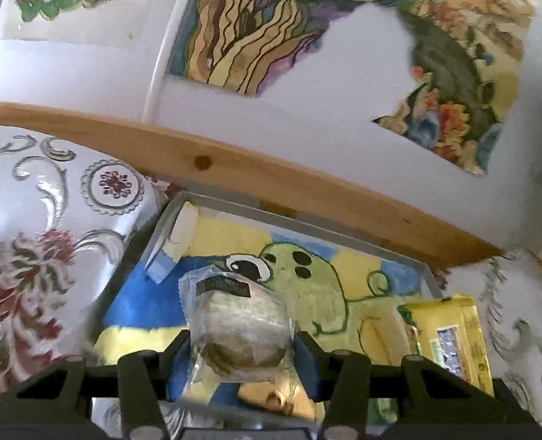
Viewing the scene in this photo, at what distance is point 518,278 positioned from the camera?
35.9cm

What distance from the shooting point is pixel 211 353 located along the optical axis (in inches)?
5.09

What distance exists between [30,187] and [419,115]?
1.643 ft

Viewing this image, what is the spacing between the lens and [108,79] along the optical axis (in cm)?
38.6

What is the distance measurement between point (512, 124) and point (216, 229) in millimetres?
538

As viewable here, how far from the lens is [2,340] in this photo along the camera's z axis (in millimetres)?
167

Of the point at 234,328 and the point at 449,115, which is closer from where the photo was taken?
the point at 234,328

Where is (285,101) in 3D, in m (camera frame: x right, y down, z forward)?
(0.021, -0.162, 0.430)

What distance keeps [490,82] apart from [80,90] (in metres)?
0.628

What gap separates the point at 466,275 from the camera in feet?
1.294

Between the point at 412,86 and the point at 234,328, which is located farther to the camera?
the point at 412,86

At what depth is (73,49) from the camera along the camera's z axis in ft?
1.179

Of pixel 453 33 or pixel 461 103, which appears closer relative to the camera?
pixel 453 33

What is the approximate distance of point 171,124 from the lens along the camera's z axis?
0.424 metres

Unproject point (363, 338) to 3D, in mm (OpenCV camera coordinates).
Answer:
(100, 123, 326)

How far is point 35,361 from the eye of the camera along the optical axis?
6.94 inches

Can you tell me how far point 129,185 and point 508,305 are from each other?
0.479 m
